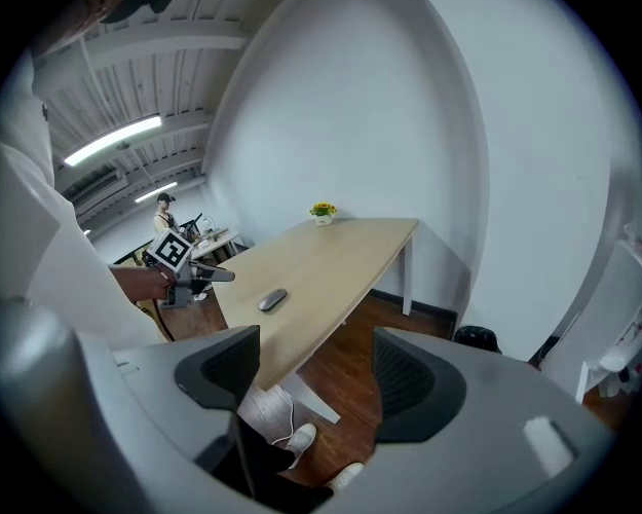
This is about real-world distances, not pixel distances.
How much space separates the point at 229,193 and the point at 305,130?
7.585 ft

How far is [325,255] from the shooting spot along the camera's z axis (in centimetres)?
69.6

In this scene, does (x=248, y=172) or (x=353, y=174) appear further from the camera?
(x=248, y=172)

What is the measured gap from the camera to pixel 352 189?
1.005 m

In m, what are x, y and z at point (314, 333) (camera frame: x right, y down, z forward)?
(-0.014, 0.181, 0.344)

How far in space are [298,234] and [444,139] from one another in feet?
3.397

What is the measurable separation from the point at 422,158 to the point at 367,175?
0.342 m

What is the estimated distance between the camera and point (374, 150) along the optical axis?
770mm

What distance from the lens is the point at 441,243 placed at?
0.775 metres

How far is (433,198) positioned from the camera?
696mm

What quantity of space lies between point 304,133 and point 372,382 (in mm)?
1775

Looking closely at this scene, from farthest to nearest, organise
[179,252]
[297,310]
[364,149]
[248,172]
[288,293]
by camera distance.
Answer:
[248,172] → [364,149] → [288,293] → [297,310] → [179,252]

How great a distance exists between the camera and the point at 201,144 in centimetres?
253.6

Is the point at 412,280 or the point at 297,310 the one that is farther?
the point at 412,280

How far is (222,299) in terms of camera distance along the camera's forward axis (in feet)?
1.864

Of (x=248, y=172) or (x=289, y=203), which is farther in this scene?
(x=248, y=172)

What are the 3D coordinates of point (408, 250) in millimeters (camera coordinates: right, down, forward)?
(518, -39, 851)

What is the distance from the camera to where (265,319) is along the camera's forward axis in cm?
42.0

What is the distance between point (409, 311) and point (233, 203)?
10.458 ft

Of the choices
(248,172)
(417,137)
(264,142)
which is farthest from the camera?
(248,172)

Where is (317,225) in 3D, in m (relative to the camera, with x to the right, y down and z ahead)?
(-0.023, -0.238, 1.159)

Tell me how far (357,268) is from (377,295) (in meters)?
0.960

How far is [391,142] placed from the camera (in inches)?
26.98
